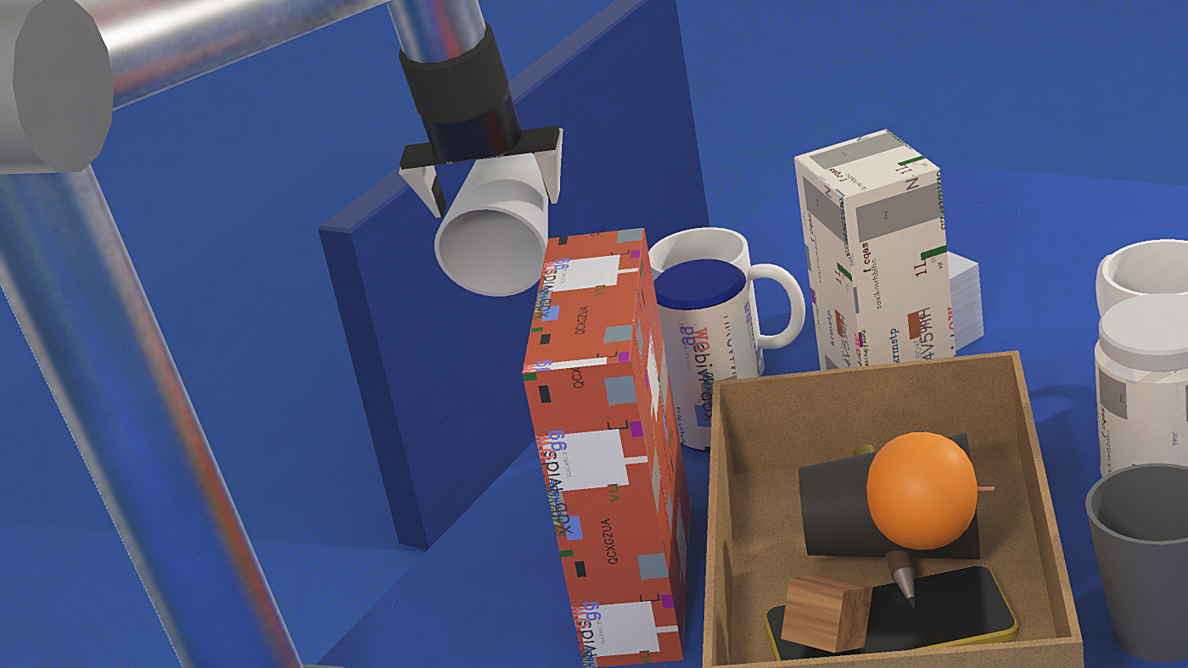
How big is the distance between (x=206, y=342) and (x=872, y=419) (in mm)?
2228

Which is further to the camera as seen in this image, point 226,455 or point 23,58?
point 226,455

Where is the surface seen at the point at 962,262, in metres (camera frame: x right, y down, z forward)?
(0.266, -0.052, 1.450)

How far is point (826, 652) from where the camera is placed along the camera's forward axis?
117.4cm

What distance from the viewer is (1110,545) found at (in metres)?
1.103

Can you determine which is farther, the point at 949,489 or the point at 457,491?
the point at 457,491

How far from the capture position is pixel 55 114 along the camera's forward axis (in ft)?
2.612

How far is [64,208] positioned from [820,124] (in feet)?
9.922

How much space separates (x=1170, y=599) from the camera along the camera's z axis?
3.628 feet

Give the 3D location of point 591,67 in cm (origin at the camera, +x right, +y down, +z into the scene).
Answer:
(-0.3, -39.2, 295.1)

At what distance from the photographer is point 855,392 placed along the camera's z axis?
1.326m

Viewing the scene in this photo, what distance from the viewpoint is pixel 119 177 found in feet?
13.430

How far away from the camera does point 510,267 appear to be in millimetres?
1364

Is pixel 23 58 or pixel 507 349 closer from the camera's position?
pixel 23 58

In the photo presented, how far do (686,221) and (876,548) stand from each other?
2.064 meters

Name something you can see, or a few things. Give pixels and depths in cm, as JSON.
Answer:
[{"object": "block", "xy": [826, 613], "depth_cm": 114.6}, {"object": "cup", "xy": [495, 236], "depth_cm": 138.4}]

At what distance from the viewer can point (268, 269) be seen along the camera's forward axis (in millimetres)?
3608

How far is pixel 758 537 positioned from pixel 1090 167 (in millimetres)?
2297
